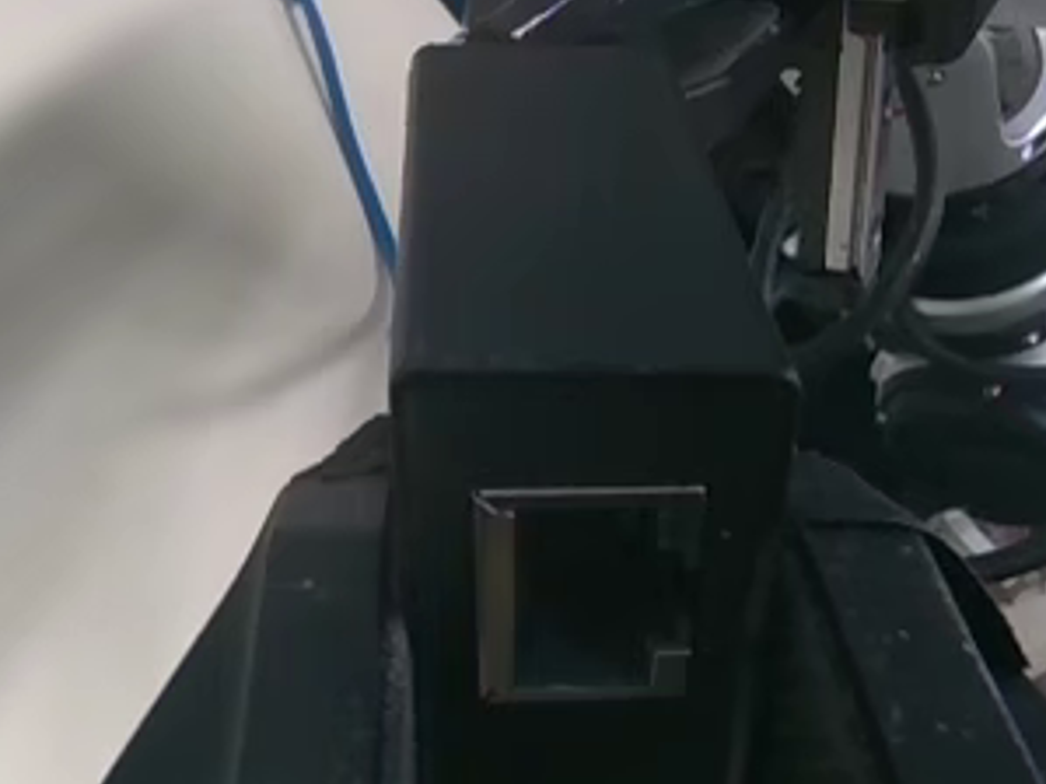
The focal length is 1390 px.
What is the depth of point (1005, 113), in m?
0.297
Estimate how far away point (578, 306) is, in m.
0.073
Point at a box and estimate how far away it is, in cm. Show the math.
Pixel: (582, 565)
Edge pixels: (397, 561), (760, 561)
Span in the image = 760 - 397 = 363 px
True span ≈ 1.9 cm
Distance = focal length * true span / span in the image = 1390 * 1.9 / 363 = 7.3 cm
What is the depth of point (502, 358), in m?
0.068
